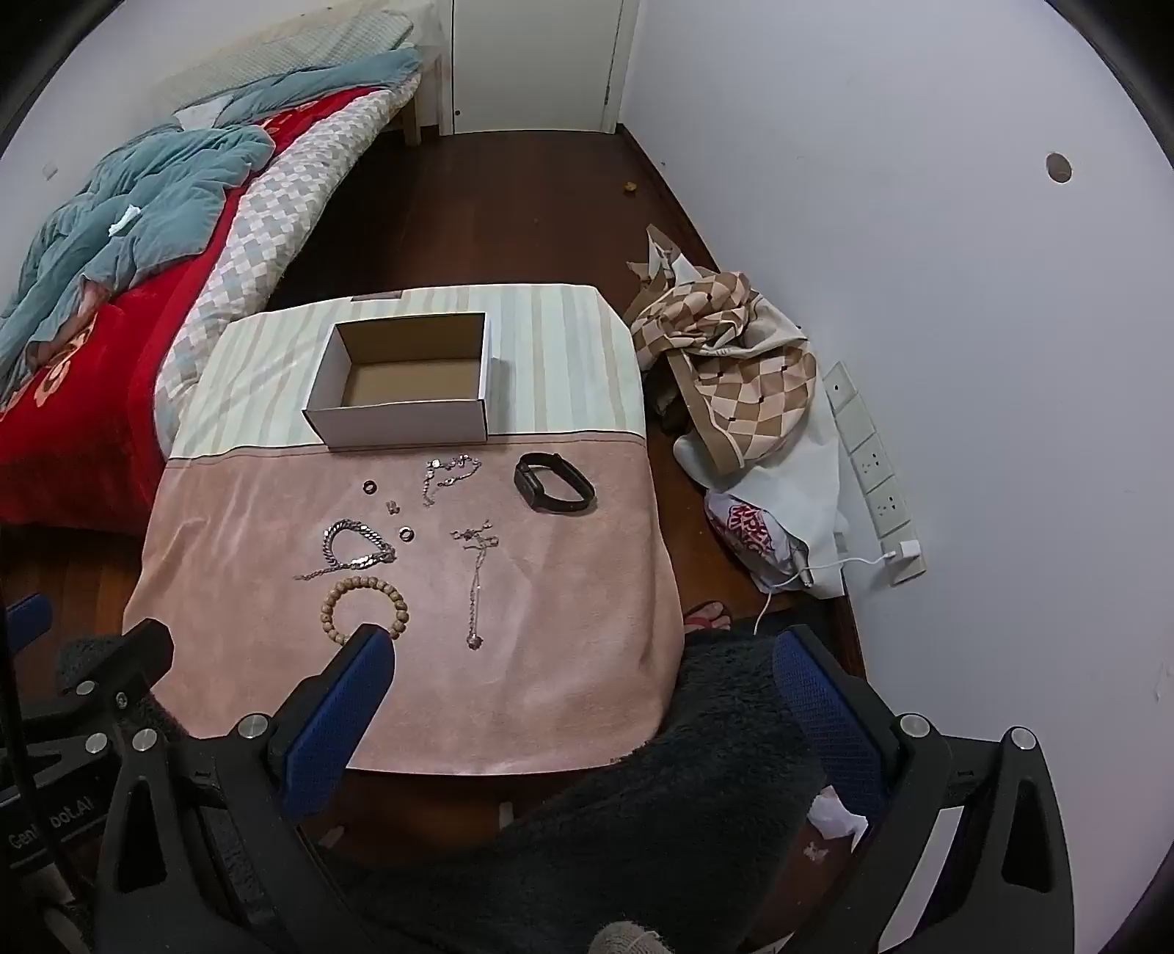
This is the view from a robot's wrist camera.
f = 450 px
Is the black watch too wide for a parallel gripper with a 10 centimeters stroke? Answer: no
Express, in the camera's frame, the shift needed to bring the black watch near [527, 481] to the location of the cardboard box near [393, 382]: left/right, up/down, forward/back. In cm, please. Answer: 16.5 left / 11.7 up / 6.2 forward
